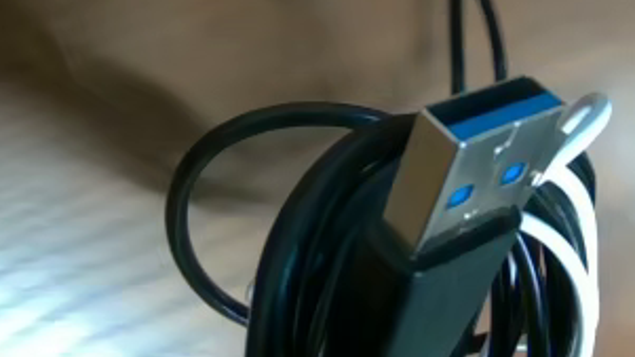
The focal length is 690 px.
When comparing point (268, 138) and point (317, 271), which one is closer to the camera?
point (317, 271)

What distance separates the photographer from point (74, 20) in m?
0.161

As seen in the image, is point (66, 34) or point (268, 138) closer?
point (66, 34)

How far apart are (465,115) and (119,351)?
0.438ft

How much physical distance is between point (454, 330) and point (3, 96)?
0.115m

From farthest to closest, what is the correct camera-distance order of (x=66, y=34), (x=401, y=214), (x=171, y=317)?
(x=171, y=317)
(x=66, y=34)
(x=401, y=214)

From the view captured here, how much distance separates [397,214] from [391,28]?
139 mm

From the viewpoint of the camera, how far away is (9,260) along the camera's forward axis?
0.529 feet

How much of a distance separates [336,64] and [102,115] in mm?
70

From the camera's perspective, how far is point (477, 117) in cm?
7.9

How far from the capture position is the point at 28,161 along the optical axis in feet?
0.526

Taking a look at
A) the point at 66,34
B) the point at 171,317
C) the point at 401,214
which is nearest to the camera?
the point at 401,214

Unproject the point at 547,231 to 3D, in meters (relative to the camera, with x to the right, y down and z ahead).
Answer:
(0.037, 0.008, 0.109)

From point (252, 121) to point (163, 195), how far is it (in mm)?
31

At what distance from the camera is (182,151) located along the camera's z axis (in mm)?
181

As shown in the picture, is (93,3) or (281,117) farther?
(281,117)

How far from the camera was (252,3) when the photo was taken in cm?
18.5

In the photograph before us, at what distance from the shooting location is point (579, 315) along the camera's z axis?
121 millimetres

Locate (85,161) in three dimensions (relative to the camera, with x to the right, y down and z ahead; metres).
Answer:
(-0.056, -0.004, 0.167)

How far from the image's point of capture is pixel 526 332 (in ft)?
0.390

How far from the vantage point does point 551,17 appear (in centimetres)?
25.3

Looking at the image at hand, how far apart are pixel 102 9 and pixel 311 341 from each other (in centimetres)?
10.9

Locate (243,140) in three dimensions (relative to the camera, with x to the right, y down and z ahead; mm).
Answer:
(-20, -10, 190)
